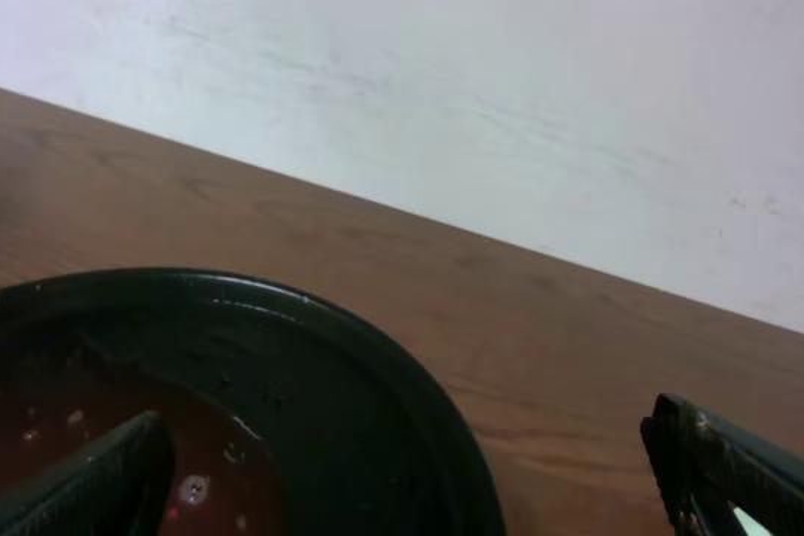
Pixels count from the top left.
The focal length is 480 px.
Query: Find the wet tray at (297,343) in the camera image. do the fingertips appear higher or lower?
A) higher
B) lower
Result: B)
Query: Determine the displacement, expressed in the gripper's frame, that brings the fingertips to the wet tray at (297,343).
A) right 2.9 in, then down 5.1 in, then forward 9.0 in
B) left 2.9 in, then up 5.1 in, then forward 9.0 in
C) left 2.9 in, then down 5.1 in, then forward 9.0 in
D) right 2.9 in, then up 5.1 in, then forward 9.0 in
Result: C)
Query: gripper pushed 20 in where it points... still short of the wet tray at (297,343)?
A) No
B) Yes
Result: A)
